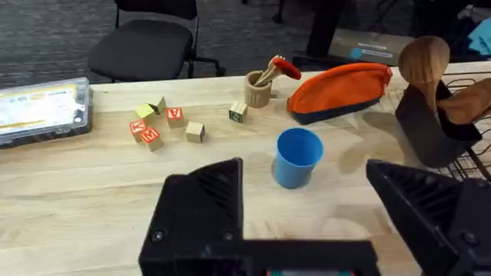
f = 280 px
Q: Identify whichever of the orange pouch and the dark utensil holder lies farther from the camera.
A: The orange pouch
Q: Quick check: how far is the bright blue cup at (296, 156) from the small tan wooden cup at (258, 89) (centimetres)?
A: Around 16.5 centimeters
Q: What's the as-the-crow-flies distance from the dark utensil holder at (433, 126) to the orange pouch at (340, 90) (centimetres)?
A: Around 18.1 centimeters
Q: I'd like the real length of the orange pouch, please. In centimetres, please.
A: Around 23.2 centimeters
